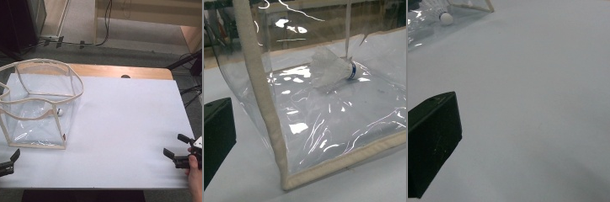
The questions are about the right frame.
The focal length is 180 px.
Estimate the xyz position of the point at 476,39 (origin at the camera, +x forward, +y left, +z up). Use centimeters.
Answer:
(35.9, 5.9, 11.7)

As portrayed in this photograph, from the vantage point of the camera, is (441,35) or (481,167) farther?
(441,35)

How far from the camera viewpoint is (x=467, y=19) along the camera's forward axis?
0.46 m

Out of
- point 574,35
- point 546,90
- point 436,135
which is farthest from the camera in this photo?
point 574,35

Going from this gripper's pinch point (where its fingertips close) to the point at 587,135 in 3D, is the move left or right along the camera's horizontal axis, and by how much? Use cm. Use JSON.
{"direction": "right", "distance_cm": 4.1}

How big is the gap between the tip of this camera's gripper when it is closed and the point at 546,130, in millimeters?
60

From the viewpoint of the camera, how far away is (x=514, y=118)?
18.8cm

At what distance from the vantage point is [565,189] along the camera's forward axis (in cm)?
12.4

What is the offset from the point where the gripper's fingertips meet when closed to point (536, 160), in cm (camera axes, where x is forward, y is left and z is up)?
(3.8, 0.4, -4.2)

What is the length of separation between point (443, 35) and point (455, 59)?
0.434 ft

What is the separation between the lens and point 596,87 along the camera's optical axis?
0.19 metres

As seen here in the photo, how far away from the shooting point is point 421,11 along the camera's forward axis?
57.3 cm

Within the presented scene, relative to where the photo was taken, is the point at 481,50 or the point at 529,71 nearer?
the point at 529,71

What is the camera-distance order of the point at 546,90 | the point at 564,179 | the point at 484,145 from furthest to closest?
the point at 546,90 → the point at 484,145 → the point at 564,179

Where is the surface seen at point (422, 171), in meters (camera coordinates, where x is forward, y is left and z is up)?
(0.069, 0.030, -0.025)

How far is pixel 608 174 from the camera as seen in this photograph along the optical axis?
0.400 feet

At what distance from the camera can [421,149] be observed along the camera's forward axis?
6.9 cm

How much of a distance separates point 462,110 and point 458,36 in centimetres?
22.6

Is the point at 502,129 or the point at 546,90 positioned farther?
the point at 546,90

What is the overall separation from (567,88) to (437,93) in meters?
0.17

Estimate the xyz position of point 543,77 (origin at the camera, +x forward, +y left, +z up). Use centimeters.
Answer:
(22.5, -4.3, 3.0)

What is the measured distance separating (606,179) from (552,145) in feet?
0.16

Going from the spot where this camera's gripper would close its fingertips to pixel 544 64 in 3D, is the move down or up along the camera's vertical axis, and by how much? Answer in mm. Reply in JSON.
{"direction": "up", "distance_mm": 56}

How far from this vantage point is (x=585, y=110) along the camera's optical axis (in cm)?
16.8

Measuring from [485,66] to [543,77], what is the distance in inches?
3.74

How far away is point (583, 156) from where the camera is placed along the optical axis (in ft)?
0.45

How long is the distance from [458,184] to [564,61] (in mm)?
186
